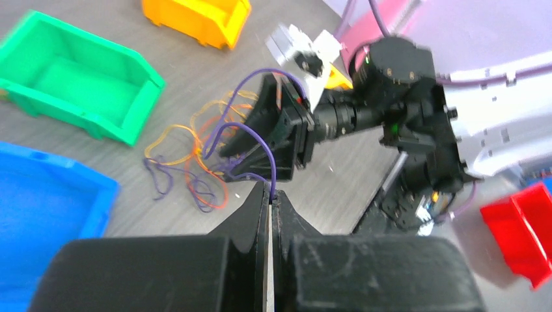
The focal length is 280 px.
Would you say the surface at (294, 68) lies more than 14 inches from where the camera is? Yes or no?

No.

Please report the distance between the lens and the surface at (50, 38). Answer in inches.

15.9 inches.

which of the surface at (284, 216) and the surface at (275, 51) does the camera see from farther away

The surface at (275, 51).

